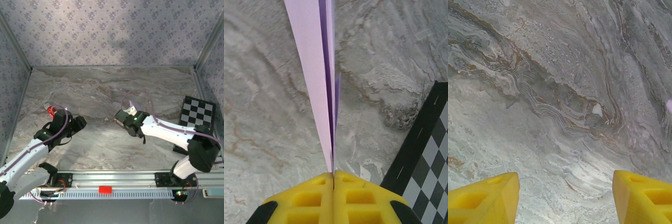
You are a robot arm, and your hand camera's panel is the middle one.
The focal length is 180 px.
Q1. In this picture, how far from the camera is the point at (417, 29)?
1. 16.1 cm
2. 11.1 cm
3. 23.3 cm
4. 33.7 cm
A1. 4

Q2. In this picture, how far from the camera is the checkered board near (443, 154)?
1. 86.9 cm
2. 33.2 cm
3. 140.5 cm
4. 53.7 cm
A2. 2

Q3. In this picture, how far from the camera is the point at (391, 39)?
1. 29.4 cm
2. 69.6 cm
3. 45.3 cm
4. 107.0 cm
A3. 1

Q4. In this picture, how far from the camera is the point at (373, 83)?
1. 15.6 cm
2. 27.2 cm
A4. 2

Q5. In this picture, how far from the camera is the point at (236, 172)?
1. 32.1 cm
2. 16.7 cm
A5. 2

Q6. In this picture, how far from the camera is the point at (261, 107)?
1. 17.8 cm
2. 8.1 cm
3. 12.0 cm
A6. 1

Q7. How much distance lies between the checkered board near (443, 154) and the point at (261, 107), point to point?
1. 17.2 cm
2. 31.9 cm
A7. 2

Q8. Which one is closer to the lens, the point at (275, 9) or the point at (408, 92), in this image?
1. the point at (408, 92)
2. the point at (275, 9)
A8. 2

